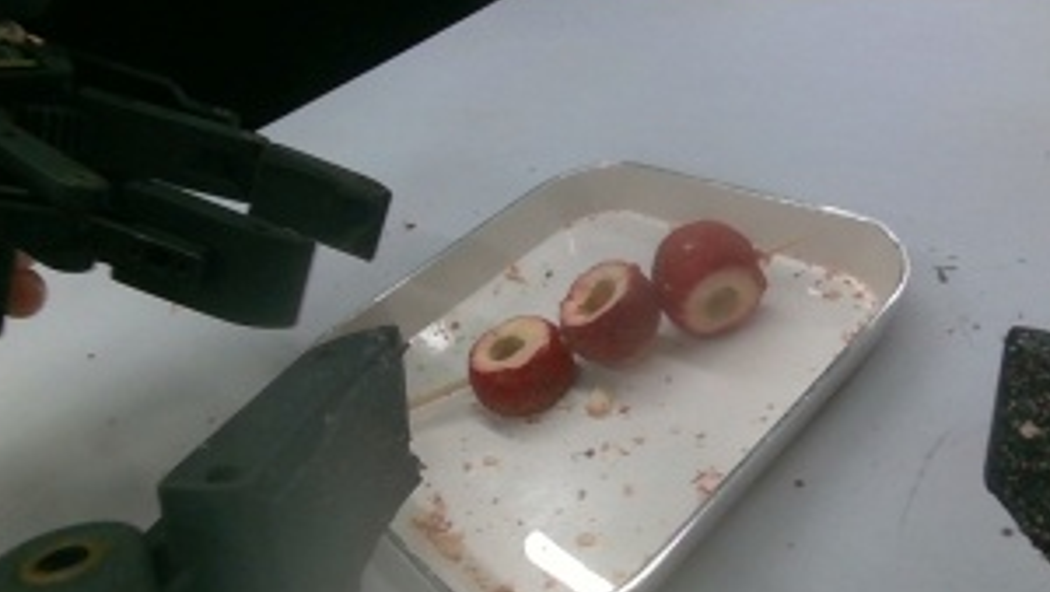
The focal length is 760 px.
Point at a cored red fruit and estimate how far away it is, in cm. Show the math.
Pixel: (523, 366)
Endpoints: (474, 391), (565, 345)
Span in the image = sqrt((565 - 474)^2 + (391 - 345)^2) = 102 px
Physical span: about 2.8 cm
Depth = focal length * physical span / span in the image = 760 * 2.8 / 102 = 20.9 cm
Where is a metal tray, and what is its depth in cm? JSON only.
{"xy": [561, 509], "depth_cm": 18.5}
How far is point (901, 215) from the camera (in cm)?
24.6
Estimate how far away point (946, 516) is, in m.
0.160
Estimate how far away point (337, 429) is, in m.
0.073
